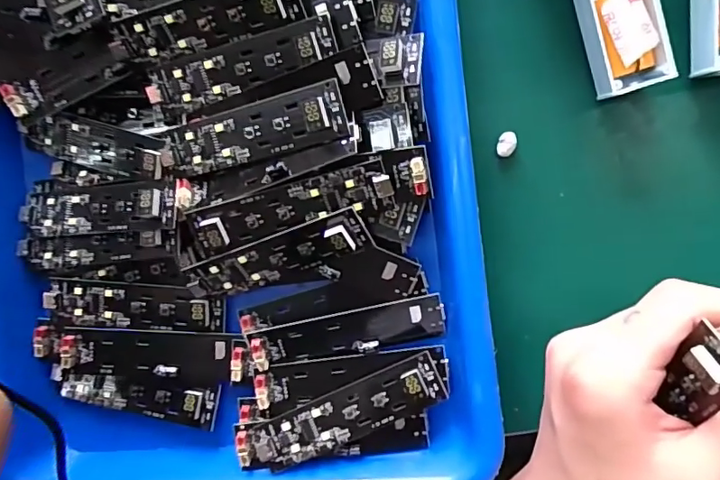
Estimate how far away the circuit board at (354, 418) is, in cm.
25.4
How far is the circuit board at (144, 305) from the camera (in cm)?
27.1
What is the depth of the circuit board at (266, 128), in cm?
23.7
